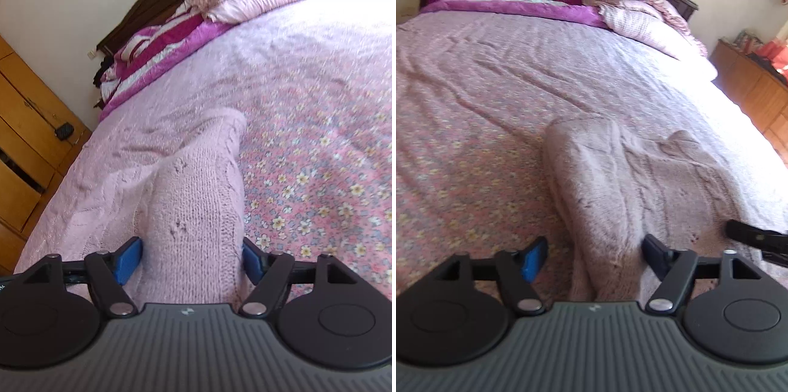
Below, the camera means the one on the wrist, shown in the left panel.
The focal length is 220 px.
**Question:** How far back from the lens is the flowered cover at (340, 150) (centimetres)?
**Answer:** 16.9 cm

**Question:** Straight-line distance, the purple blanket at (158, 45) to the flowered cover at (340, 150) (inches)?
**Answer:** 64.3 in

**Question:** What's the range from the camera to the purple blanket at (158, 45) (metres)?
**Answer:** 1.356 m

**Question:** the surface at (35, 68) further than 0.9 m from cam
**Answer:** yes

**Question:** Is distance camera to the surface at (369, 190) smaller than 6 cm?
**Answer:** no

